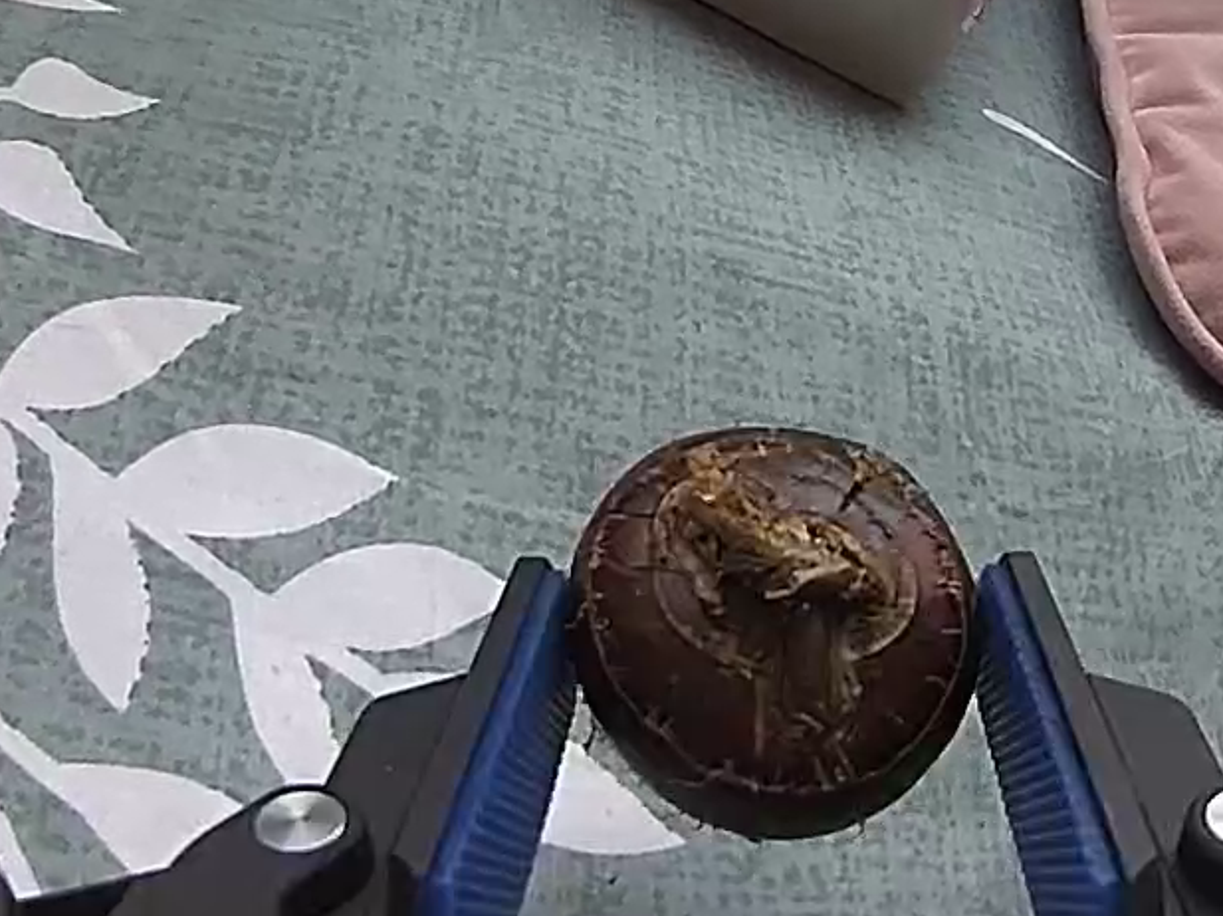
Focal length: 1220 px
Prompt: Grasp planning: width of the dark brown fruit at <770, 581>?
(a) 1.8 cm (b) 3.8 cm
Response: (b) 3.8 cm

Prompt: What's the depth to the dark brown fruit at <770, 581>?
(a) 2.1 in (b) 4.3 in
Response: (b) 4.3 in

